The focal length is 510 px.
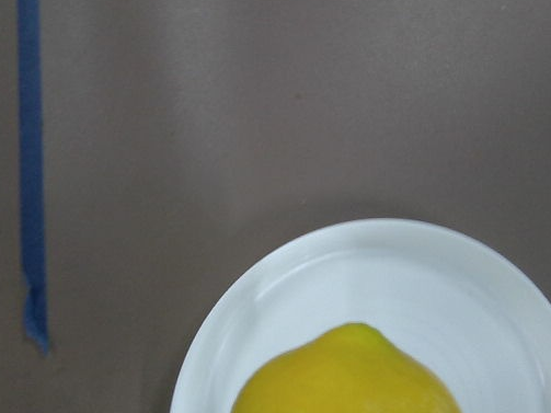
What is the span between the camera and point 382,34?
0.802ft

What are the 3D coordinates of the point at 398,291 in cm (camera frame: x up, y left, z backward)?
(-3.8, -5.5, -22.6)

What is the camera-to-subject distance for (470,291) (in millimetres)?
225

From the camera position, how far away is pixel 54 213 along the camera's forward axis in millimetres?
220

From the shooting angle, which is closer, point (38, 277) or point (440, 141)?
point (38, 277)

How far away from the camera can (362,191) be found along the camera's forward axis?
9.15 inches

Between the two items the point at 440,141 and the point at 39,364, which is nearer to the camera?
the point at 39,364

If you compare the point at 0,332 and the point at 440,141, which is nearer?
the point at 0,332

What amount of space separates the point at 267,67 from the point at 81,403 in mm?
166

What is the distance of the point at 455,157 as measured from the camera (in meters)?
0.238

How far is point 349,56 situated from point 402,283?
0.355 feet

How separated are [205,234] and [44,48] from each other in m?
0.110

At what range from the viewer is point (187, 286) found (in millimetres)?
220

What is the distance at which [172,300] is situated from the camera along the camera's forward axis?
0.218 metres

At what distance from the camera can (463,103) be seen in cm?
24.2

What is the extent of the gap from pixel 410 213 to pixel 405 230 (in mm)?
13

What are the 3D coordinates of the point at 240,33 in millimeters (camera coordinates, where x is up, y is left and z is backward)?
(80, 16, -238)

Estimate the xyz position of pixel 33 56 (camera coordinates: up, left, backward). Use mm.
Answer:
(66, 107, -229)

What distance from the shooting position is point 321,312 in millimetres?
222

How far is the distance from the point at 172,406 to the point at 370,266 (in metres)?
0.102

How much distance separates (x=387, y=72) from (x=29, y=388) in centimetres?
20.8
